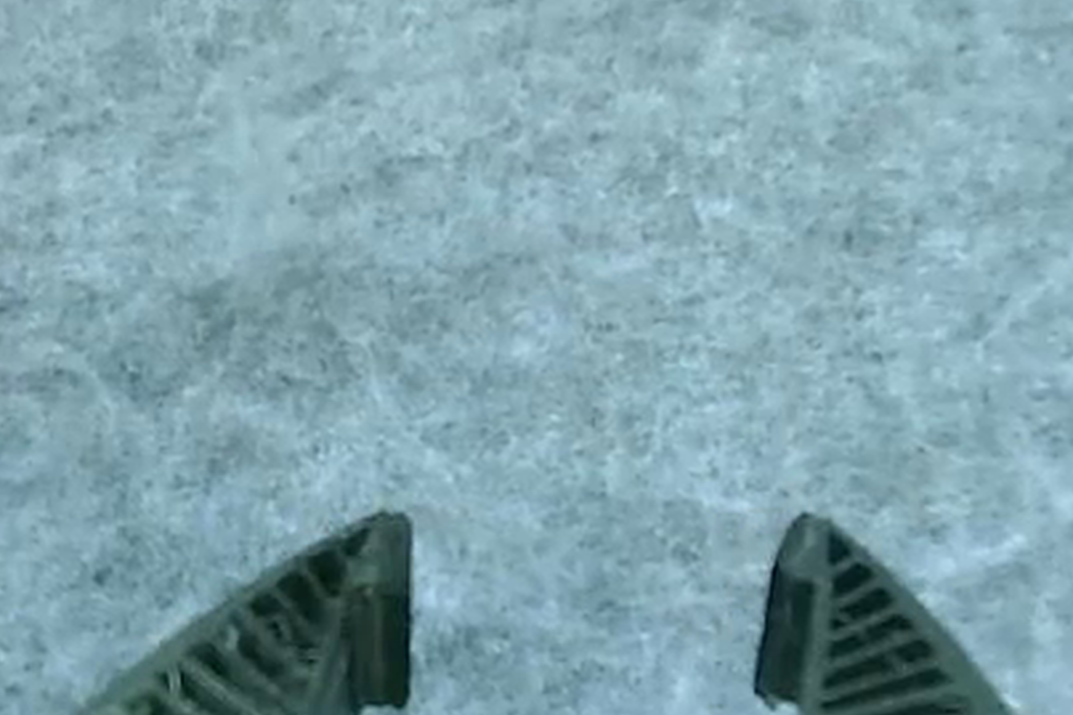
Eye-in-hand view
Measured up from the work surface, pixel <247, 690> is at 52 mm.
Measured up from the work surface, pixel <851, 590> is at 38 mm.
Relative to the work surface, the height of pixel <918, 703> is 49 mm.
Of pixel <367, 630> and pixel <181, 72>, pixel <367, 630> is higher.
